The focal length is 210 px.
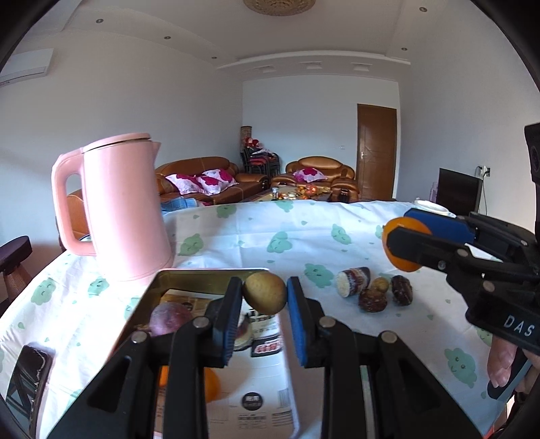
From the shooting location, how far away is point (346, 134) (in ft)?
12.146

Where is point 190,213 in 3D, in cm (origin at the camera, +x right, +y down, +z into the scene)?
(-16.2, -3.8, 43.3)

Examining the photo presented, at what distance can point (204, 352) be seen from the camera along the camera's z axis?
0.218 feet

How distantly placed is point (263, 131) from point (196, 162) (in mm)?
2071

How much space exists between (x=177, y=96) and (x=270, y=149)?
2.406 m

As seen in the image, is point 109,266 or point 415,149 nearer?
point 109,266

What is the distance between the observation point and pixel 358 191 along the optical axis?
3230mm

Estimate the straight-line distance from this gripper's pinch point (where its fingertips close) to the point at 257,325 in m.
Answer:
0.111

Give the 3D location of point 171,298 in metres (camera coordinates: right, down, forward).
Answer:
(-0.124, 0.090, 0.247)

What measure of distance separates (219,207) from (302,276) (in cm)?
24.6

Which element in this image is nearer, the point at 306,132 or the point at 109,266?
the point at 109,266

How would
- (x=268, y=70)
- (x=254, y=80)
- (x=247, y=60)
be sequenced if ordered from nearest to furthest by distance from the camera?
(x=247, y=60)
(x=268, y=70)
(x=254, y=80)

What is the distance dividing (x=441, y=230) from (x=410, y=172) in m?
3.965

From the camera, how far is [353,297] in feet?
0.843

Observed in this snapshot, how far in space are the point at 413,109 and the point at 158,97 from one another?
4129 mm

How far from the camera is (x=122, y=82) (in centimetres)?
159.7

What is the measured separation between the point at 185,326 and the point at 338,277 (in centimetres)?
24.0

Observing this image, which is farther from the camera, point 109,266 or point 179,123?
point 179,123

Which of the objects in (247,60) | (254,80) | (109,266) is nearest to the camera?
(109,266)

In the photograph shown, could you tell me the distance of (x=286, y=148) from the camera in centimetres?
425.9

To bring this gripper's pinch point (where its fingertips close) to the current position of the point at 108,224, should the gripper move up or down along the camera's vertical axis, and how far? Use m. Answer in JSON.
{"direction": "up", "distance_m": 0.045}

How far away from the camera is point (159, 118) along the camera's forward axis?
93.18 inches

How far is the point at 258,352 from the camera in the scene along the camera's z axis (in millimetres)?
182

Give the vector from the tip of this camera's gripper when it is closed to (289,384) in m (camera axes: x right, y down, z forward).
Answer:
(0.022, 0.098, 0.012)

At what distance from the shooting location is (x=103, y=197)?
8.69 inches

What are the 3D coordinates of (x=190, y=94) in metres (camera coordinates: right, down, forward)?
(-1.243, -2.293, 2.749)

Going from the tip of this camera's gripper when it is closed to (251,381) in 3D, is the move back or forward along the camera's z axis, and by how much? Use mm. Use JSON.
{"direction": "forward", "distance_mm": 19}
